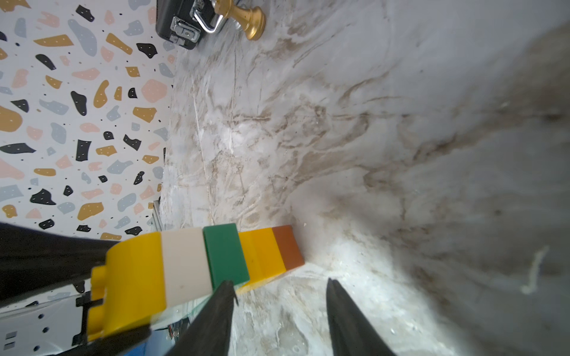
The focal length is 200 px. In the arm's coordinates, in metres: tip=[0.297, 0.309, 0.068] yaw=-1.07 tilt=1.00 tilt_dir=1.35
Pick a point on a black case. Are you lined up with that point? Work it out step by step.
Black case: at (165, 16)
Spot straight below the gripper: (344, 268)
Offset right in the picture ≈ -0.246 m
Offset up in the picture ≈ 0.300 m
Picture right, in the arm's axes = (cos(yaw), sin(yaw)) = (cos(-1.07), sin(-1.07)) = (0.480, -0.877)
Picture up, in the arm's axes = (-sin(yaw), cos(yaw)) = (0.877, 0.480)
Move = offset right * picture right + offset up * picture up = -0.246 * (0.480, -0.877) + 0.300 * (0.877, 0.480) = (0.145, 0.360) m
Target = tip + move = (0.297, 0.309) + (0.145, 0.360) = (0.442, 0.669) m
Distance to move = sqrt(0.145^2 + 0.360^2) = 0.388 m
Lined up (within 0.02 m)? 0.388 >= 0.02, so no
